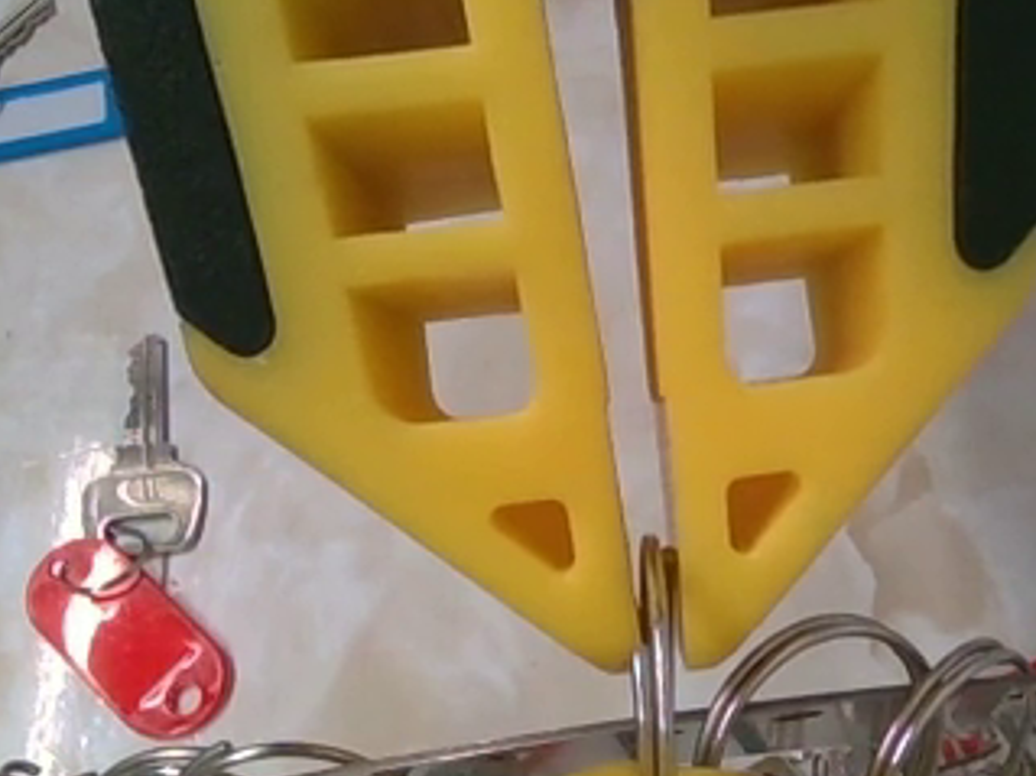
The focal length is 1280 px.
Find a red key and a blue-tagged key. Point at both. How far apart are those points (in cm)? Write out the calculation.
Red key: pixel (99, 612), depth ≈ 25.9 cm
Blue-tagged key: pixel (56, 115), depth ≈ 31.7 cm
Gap across the image ≈ 11.8 cm
Depth gap = 31.7 - 25.9 = 5.8 cm
Total distance = √(gap across the image² + depth gap²) = √(11.8² + 5.8²) = 13.1 cm
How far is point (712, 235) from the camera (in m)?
0.08
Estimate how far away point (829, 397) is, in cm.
8.6
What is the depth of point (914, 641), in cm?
26.0
